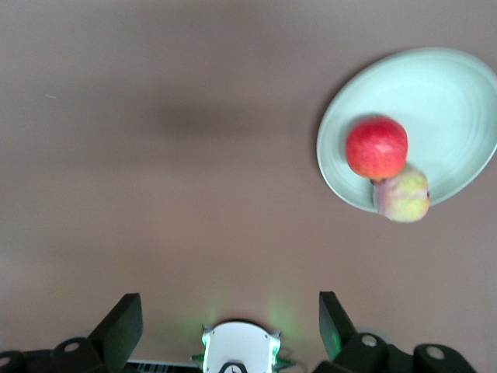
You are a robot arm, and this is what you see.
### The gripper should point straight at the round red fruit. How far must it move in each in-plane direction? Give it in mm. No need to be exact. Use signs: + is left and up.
-162, +85

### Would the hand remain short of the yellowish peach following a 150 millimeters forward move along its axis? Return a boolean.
True

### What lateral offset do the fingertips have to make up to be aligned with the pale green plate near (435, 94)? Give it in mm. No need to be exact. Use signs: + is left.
-241

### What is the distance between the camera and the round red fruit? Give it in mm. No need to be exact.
357

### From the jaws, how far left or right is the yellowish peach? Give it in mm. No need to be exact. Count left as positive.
-210

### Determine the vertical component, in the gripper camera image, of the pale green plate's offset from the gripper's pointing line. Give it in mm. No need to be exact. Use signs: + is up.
+150

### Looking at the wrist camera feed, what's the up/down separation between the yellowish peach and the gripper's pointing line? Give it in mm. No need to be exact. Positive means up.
+22

